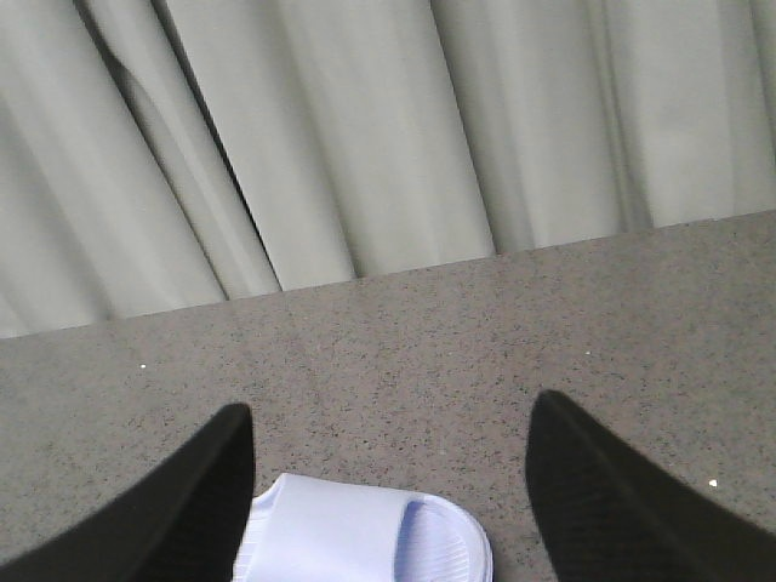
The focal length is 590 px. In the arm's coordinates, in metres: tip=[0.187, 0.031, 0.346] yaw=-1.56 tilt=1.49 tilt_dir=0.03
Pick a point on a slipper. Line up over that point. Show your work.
Slipper: at (317, 530)
Where the gripper would land: below the image
Error right in the image ≈ -0.087 m
Error up in the image ≈ 0.145 m
Image right, in the arm's axes = (cos(yaw), sin(yaw)) = (cos(-1.56), sin(-1.56)) = (0.011, -1.000)
Image up, in the arm's axes = (-sin(yaw), cos(yaw)) = (1.000, 0.011)
Move = error right · image right + error up · image up = -0.087 · (0.011, -1.000) + 0.145 · (1.000, 0.011) = (0.144, 0.089) m
Goal = tip + move = (0.187, 0.031) + (0.144, 0.089) = (0.331, 0.120) m
Distance to move = √(0.144² + 0.089²) = 0.169 m
Already lined up (within 0.02 m)? 0.169 ≥ 0.02, so no
